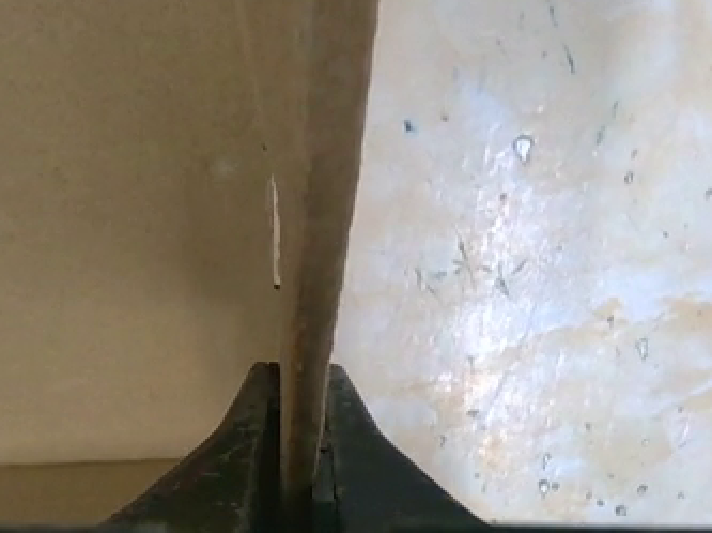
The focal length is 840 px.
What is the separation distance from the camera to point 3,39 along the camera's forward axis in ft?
0.562

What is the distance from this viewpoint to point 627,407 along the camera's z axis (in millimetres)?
205

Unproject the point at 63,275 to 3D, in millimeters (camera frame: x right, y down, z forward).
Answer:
(-66, 2, 184)

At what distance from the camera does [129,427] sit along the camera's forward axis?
0.639 feet

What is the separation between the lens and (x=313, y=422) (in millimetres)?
120

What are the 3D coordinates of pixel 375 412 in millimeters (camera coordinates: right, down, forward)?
(4, 35, 200)

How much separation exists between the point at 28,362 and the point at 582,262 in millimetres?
130

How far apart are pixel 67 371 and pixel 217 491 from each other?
114 mm

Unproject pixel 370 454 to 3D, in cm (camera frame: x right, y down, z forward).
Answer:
(0.2, 2.3, 10.2)

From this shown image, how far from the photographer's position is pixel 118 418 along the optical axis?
194 mm

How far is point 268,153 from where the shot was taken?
184 mm

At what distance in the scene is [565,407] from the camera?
0.204 metres

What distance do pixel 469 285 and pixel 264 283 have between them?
4.7cm

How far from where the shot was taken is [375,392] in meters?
0.199

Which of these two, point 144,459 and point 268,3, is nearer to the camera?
point 268,3

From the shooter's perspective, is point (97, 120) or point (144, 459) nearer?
point (97, 120)

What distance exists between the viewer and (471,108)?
18.8cm

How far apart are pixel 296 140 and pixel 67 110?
0.162 feet

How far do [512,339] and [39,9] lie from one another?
0.127 metres

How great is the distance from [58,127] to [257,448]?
0.104 m
